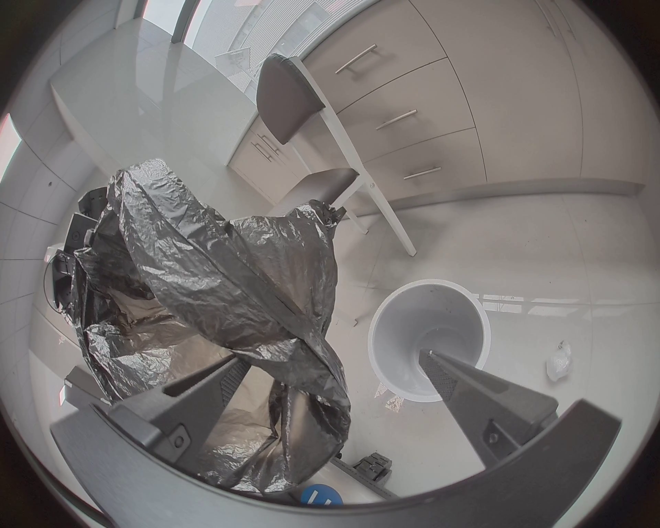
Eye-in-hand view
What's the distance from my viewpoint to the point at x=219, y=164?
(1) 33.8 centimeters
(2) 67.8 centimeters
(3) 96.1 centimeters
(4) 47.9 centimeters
(3)
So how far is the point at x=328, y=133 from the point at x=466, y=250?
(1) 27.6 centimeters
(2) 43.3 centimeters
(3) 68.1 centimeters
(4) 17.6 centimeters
(3)
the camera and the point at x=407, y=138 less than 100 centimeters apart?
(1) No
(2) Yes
(2)
